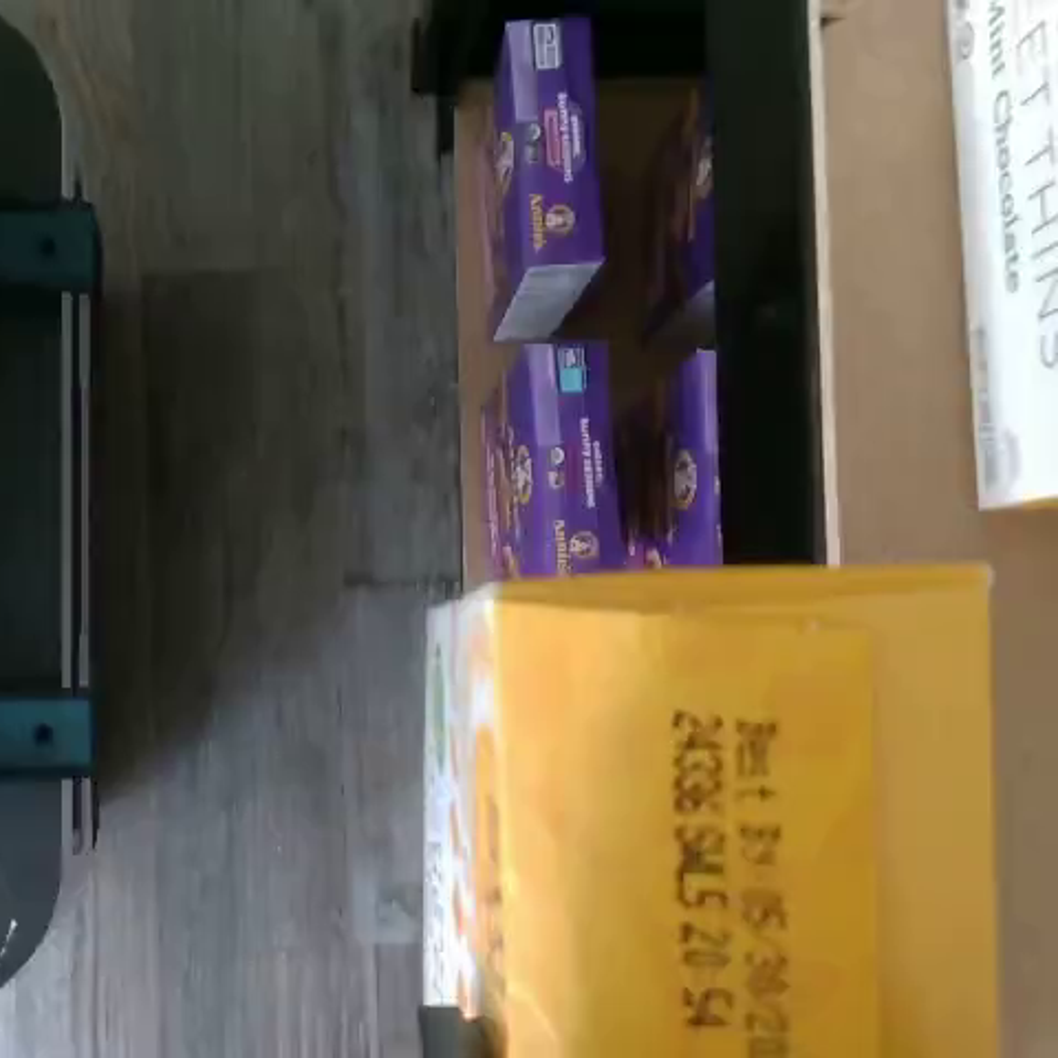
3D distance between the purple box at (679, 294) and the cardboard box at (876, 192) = 0.572 m
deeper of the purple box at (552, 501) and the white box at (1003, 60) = The purple box
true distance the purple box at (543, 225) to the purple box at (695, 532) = 0.189 m
